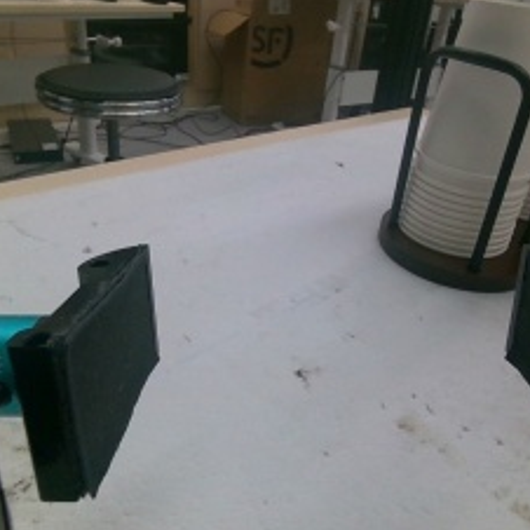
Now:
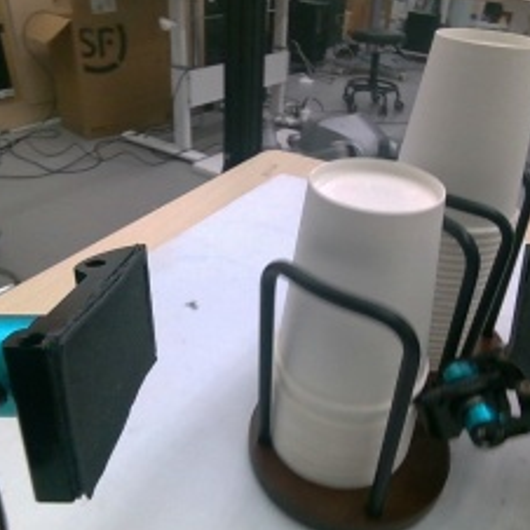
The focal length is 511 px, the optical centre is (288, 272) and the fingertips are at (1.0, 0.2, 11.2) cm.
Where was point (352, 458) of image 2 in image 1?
[463, 225]
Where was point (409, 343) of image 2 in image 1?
[526, 91]
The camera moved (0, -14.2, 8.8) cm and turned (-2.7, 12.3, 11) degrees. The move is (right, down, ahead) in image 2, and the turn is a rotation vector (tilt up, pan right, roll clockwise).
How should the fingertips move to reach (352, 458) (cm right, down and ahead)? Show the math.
Same point in image 1: (463, 225)
Lens distortion: small
With the camera's turn undone = (463, 225) rotated by (2.7, -12.3, -11) degrees = (335, 182)
Disparity in y = 182 − 458 = -276 px
Pixels from centre = 182 − 272 = -90 px
Depth = (focal length × move down − pixels from centre × move ahead) / disparity = (511 × (-14.2) − (-90) × 8.8) / (-276) = (-7256.2 − (-792)) / (-276) = -6464.2 / (-276) = 23.4 cm
Right of the camera = (x − centre x) × depth / focal length = (352 − 288) × 23.4 / 511 = 2.9 cm
Down from the camera = (y − centre y) × depth / focal length = (458 − 272) × 23.4 / 511 = 8.5 cm
Offset = (right, down, depth) − fingertips = (2.9, 8.5, 23.4) − (1.0, 0.2, 11.2) = (1.9, 8.3, 12.2) cm
Between the fingers? no
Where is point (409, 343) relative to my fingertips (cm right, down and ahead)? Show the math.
Same point in image 1: (526, 91)
Lens distortion: small
With the camera's turn undone = (526, 91) rotated by (2.7, -12.3, -11) degrees = (368, 46)
Disparity in y = 46 − 343 = -297 px
Pixels from centre = 46 − 272 = -226 px
Depth = (focal length × move down − pixels from centre × move ahead) / disparity = (511 × (-14.2) − (-226) × 8.8) / (-297) = (-7256.2 − (-1988.8)) / (-297) = -5267.4 / (-297) = 17.7 cm
Right of the camera = (x − centre x) × depth / focal length = (409 − 288) × 17.7 / 511 = 4.2 cm
Down from the camera = (y − centre y) × depth / focal length = (343 − 272) × 17.7 / 511 = 2.5 cm
Offset = (right, down, depth) − fingertips = (4.2, 2.5, 17.7) − (1.0, 0.2, 11.2) = (3.2, 2.3, 6.5) cm
Between the fingers? no
